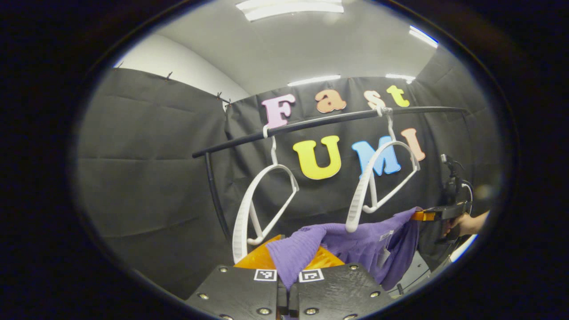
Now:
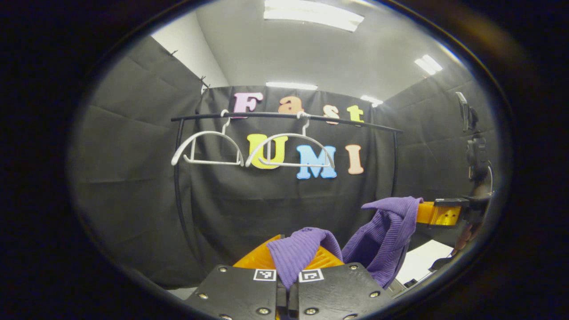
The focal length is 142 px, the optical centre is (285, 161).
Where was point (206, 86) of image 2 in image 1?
[226, 102]
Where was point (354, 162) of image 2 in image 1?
[414, 148]
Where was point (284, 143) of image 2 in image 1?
[336, 144]
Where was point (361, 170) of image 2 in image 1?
[422, 155]
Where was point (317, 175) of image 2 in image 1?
[381, 173]
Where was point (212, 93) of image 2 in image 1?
[236, 108]
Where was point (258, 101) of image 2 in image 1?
[291, 104]
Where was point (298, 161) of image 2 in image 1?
[357, 161]
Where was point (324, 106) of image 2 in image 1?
[364, 93]
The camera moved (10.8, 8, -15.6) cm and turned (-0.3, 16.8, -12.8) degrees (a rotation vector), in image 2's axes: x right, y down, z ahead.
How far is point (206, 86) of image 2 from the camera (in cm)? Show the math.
Match in image 1: (226, 102)
Lens distortion: too large to triangulate
Depth by eye ≈ 122.8 cm
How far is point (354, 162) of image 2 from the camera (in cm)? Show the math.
Match in image 1: (414, 148)
Lens distortion: too large to triangulate
Depth by eye ≈ 107.6 cm
